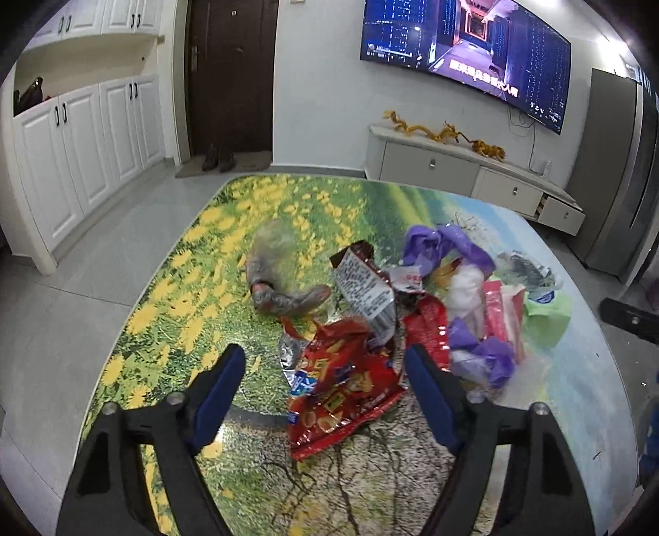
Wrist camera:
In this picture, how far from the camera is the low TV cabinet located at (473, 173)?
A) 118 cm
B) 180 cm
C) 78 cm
A) 118 cm

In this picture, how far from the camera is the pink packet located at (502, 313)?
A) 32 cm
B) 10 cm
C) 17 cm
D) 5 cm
C) 17 cm

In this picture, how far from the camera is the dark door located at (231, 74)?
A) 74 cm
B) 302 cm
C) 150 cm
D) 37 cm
C) 150 cm

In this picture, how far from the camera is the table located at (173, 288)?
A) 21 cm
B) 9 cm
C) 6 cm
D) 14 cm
A) 21 cm

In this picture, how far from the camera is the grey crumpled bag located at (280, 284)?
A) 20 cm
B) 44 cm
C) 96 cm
A) 20 cm

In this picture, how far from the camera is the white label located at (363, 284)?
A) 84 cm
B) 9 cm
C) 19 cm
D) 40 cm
C) 19 cm

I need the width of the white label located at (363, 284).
3 cm

